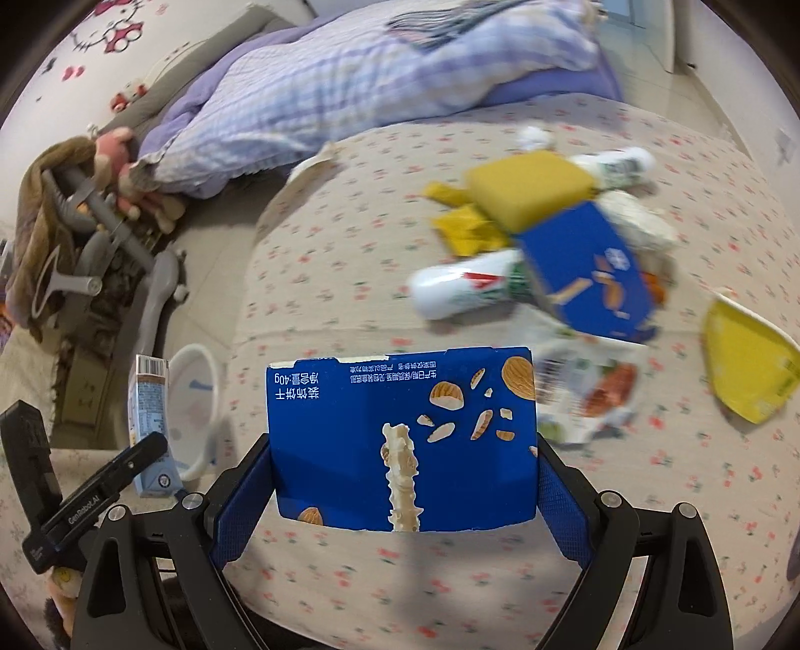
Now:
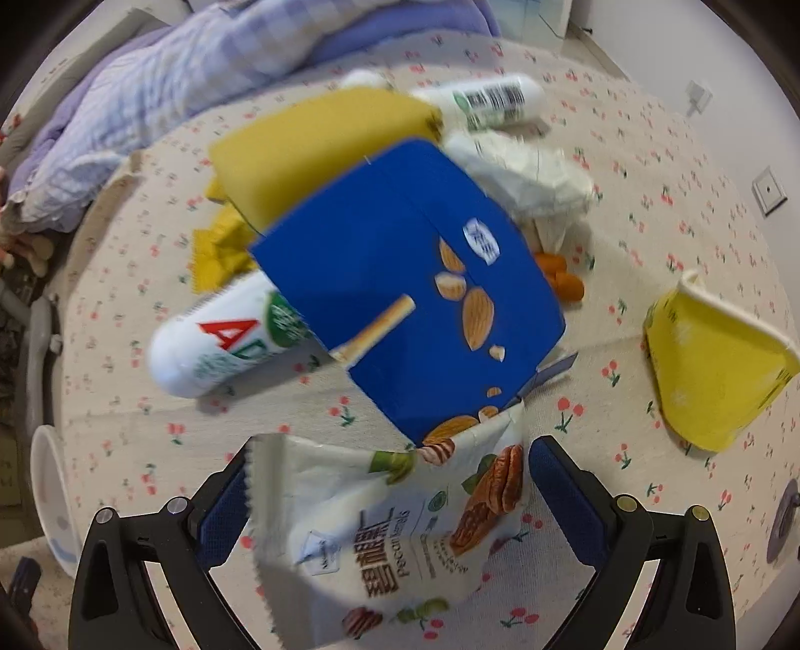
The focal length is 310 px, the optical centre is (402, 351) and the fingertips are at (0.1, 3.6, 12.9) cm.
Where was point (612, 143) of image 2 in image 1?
[699, 201]
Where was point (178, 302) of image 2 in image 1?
[409, 262]
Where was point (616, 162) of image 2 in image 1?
[699, 218]
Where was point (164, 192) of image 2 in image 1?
[374, 182]
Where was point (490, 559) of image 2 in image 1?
[597, 435]
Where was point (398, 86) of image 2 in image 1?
[558, 144]
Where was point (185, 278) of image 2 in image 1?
[415, 247]
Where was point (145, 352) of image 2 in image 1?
[374, 291]
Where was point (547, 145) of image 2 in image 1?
[653, 205]
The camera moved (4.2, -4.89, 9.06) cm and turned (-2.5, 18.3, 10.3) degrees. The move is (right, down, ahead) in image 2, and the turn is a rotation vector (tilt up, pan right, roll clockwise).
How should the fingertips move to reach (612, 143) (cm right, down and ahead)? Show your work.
Same point in image 1: (699, 201)
Lens distortion: too large to triangulate
Depth ~ 14.9 cm
Right of the camera ~ 15.5 cm
Down from the camera ~ -15.4 cm
Offset = (right, down, depth) - fingertips = (15.5, -15.4, 14.9) - (0.1, 3.6, 12.9) = (15.4, -19.0, 2.0) cm
Between the fingers? no
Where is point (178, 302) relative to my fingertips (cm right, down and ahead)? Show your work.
Same point in image 1: (409, 262)
Lens distortion: too large to triangulate
Depth ~ 14.1 cm
Right of the camera ~ -12.8 cm
Down from the camera ~ -2.8 cm
Offset = (right, down, depth) - fingertips = (-12.8, -2.8, 14.1) - (0.1, 3.6, 12.9) = (-12.9, -6.4, 1.2) cm
Between the fingers? no
